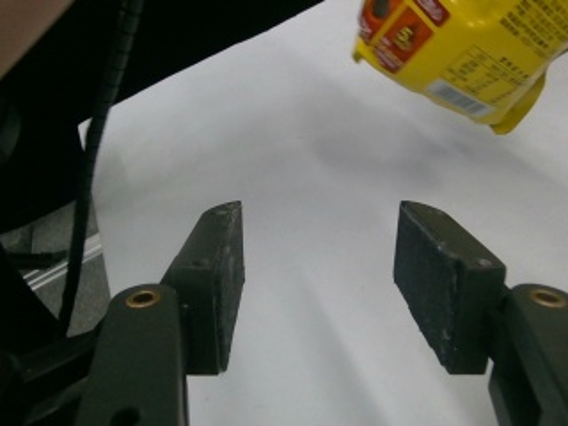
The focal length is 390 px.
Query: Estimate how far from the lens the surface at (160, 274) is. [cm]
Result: 24.3 cm
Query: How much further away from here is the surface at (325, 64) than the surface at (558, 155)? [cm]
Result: 12.3 cm
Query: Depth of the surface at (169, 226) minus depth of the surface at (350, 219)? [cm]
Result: 3.9 cm
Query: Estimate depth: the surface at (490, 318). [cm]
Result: 7.1 cm
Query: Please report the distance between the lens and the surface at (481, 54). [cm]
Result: 16.7 cm
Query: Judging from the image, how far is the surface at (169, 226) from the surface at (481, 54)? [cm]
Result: 20.9 cm
